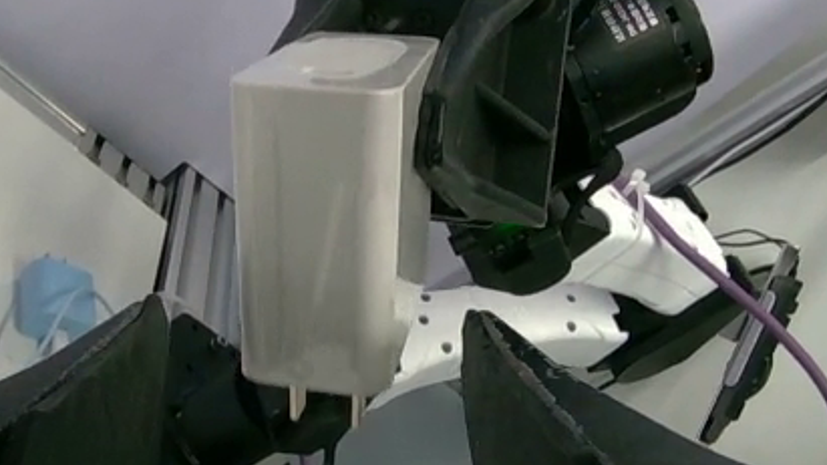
Relative to my fingers, the small blue connector is on my left.
To be level with the small blue connector, the gripper must still advance 190 millimetres.
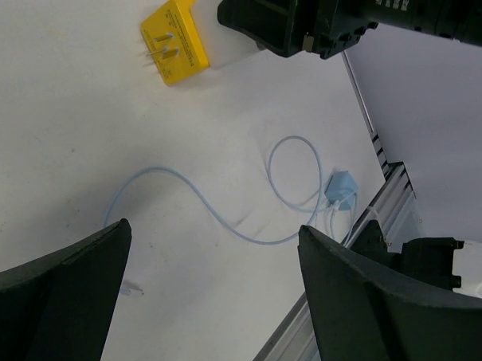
Relative to my fingers, the small blue connector is on my right.
To be level with the small blue connector, the gripper must still advance 217 millimetres.
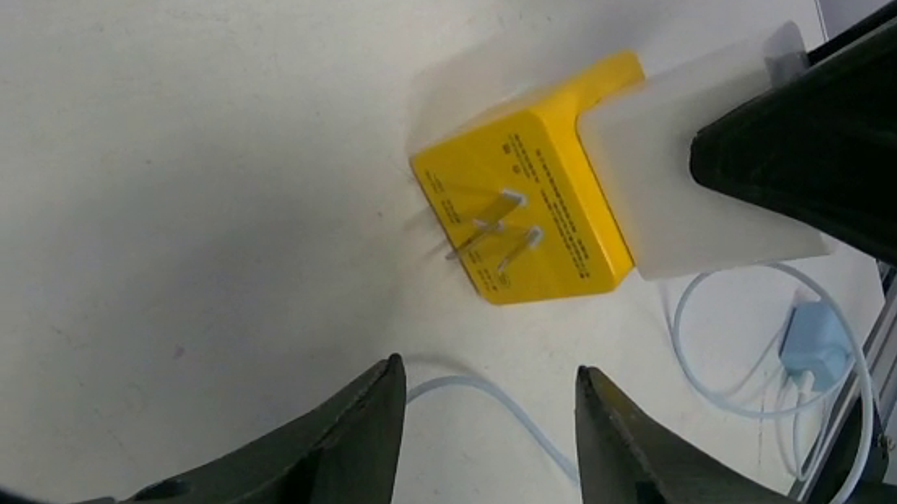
Relative to my fingers, the small blue connector is on my right.
To be level with the white charger block at pixel (684, 228), the gripper must still advance 45 millimetres.
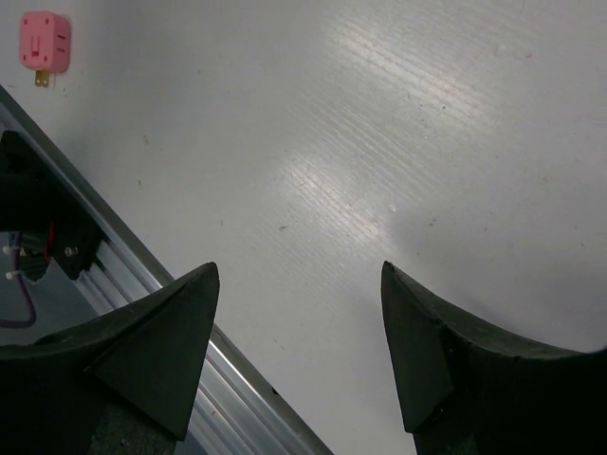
Relative to my fingers, the pink adapter is on my left.
To be level with the pink adapter, the gripper must still advance 307 millimetres.
